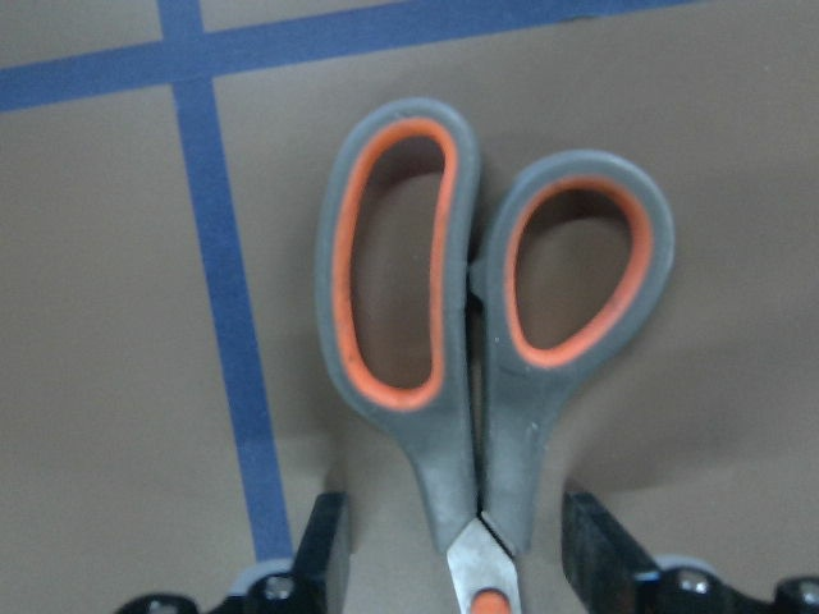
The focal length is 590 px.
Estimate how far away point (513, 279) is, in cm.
13.4
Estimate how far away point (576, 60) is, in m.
0.14
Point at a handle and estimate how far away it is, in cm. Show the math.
Pixel: (428, 416)
Endpoints: (318, 324), (464, 325)
Span in pixels = sqrt((464 - 318)^2 + (325 - 324)^2) = 146 px
True span: about 3.4 cm
Depth = focal length * true span / span in pixels = 590 * 3.4 / 146 = 13.7 cm
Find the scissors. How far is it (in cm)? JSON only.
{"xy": [479, 508], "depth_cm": 14.2}
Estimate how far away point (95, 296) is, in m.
0.15
